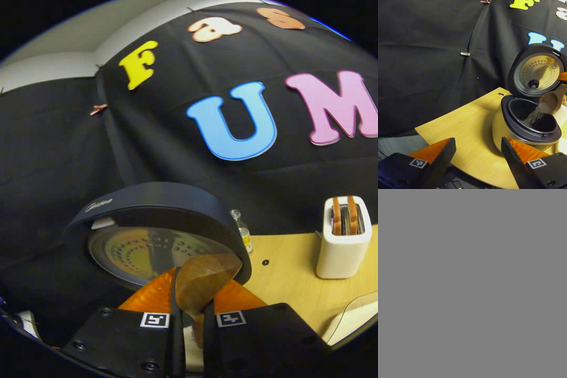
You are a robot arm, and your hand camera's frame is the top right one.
Range to the rice cooker at (525, 127)? (in millimeters)
237

Which one is deeper in the image, the chopstick holder at (563, 112) or pixel (546, 85)?
chopstick holder at (563, 112)

Estimate the camera's range to pixel (454, 165). (in millimeters)
233

So how far is the counter at (466, 128) from the chopstick holder at (563, 112)? (in millimeters)
563

